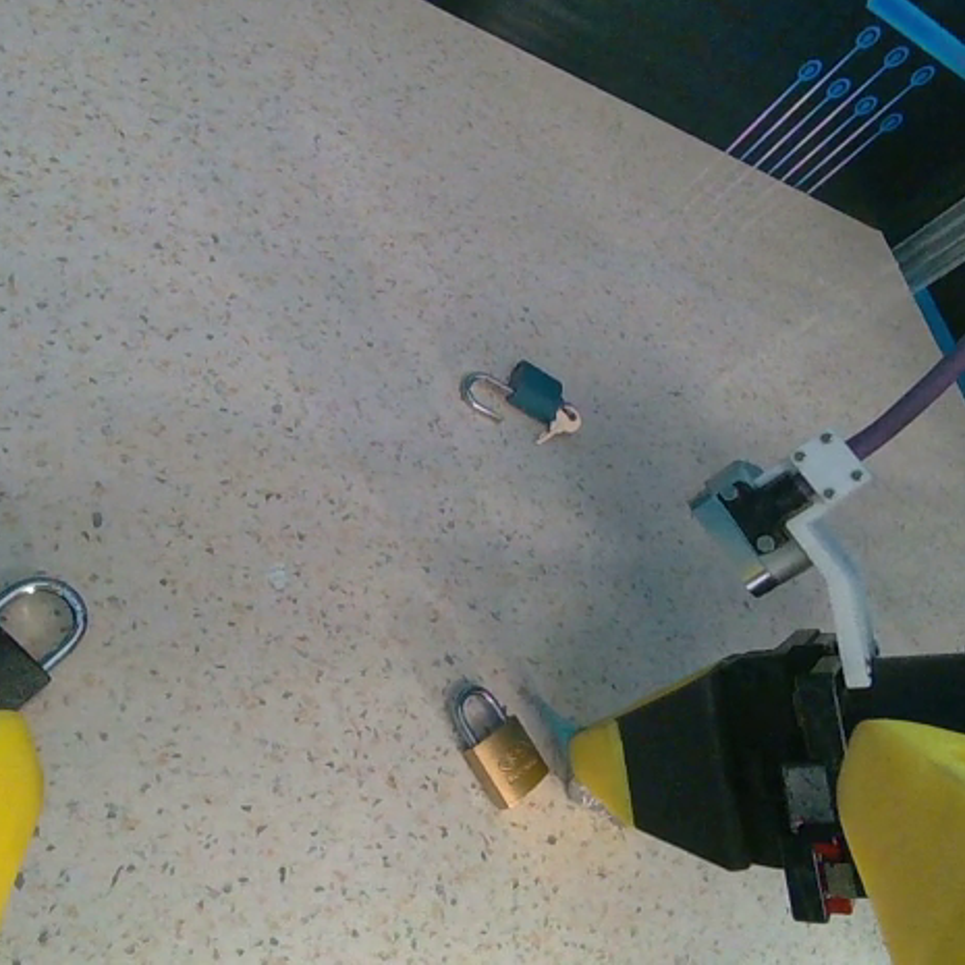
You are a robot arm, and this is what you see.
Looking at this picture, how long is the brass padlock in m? 0.043 m
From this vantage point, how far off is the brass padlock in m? 0.288 m
